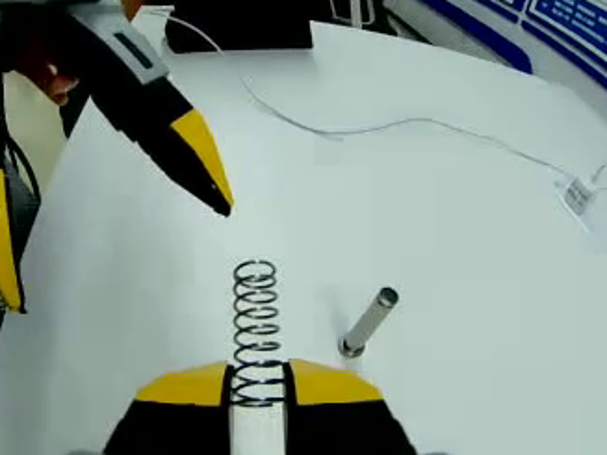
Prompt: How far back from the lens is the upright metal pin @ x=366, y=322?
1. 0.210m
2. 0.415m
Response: 1

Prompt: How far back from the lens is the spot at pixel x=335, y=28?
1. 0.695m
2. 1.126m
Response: 1

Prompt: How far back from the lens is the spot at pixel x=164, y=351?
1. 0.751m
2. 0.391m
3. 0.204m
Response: 3

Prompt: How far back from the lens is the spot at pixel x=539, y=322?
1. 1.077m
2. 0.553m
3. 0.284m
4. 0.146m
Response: 3

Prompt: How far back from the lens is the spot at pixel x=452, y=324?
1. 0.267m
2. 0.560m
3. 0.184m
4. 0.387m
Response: 1

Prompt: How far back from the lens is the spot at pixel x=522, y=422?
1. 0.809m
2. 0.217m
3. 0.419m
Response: 2

